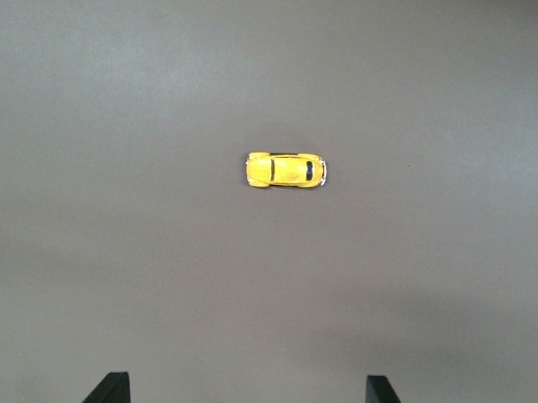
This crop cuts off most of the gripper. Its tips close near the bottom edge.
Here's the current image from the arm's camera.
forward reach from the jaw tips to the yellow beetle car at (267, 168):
39 centimetres.
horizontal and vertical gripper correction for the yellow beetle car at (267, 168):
0 centimetres right; 11 centimetres up.
